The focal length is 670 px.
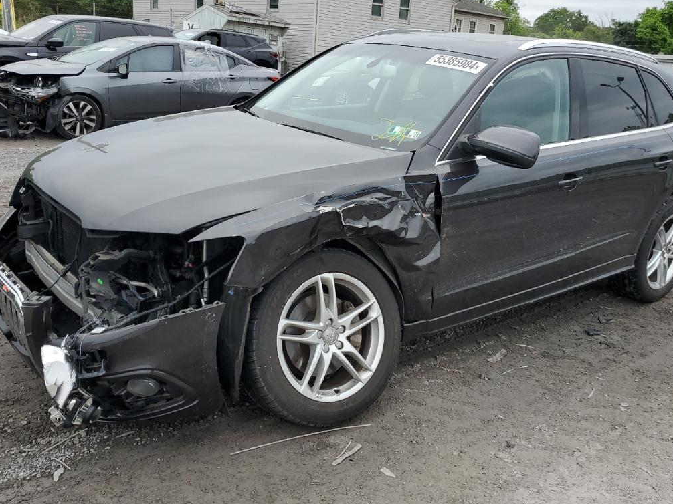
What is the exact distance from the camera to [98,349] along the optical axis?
97.0 inches

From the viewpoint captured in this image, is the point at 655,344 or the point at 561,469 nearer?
the point at 561,469

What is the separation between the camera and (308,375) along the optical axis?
3.01 metres

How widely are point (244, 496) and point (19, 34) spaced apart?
12.7 metres

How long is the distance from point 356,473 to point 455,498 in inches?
16.7

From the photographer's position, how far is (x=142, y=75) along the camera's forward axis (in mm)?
10313

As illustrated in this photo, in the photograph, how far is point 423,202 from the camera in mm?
3237

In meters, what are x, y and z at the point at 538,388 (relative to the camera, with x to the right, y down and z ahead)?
(1.13, 0.76, 3.74)

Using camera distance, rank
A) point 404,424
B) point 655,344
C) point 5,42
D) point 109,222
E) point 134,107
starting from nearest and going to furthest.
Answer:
1. point 109,222
2. point 404,424
3. point 655,344
4. point 134,107
5. point 5,42

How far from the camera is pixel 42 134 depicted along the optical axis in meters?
10.9

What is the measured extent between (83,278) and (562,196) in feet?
8.76

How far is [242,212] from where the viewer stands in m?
2.72

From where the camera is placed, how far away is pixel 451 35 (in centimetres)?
428

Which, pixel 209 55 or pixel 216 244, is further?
pixel 209 55

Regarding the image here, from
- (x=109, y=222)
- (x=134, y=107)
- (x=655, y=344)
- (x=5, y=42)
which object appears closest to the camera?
(x=109, y=222)

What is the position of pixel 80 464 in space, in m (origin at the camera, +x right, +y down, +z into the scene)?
(-1.06, 0.88, 2.82)

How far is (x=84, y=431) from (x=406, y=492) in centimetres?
146

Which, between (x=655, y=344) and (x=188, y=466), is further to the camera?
(x=655, y=344)

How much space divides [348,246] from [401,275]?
0.33 m

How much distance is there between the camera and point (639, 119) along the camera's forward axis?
14.9ft

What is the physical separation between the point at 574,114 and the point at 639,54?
1215 mm

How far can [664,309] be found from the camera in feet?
16.6

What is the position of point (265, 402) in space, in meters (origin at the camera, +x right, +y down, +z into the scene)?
(-0.30, 0.64, 2.90)
